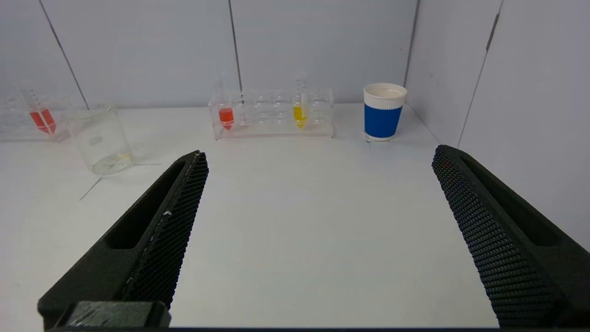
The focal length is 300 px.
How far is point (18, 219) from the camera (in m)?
0.421
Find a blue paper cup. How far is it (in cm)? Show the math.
Location: (384, 93)
Edges: (385, 83), (385, 140)
Size in pixels = 140 - 83 = 57 px
Actual size ≈ 10.8 cm
Distance from the camera = focal length · actual size / size in pixels = 300 · 10.8 / 57 = 56.8 cm
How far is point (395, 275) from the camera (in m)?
0.329
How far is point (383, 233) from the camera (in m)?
0.381
